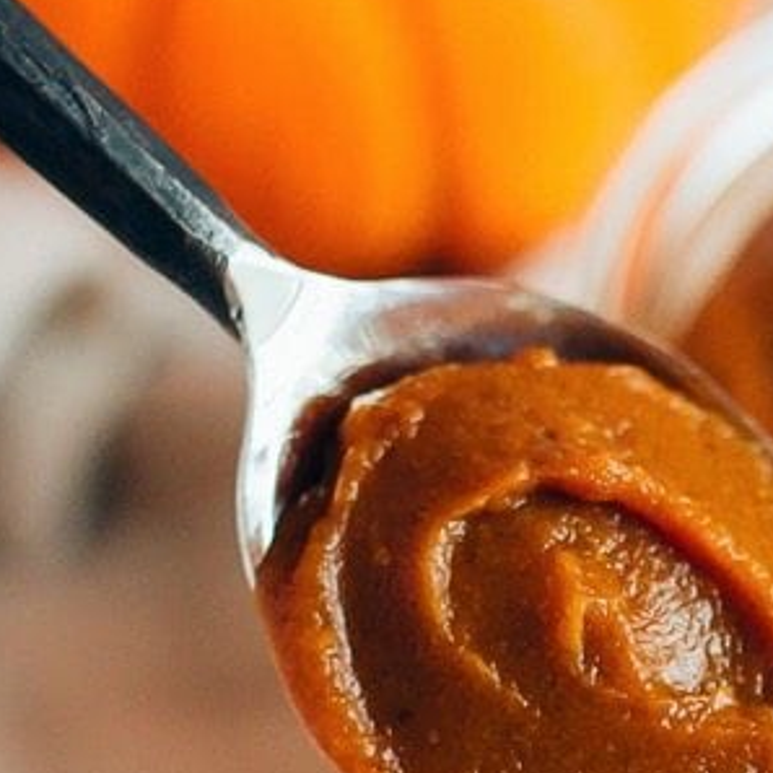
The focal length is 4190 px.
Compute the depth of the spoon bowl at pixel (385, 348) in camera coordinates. It's 31 centimetres away.
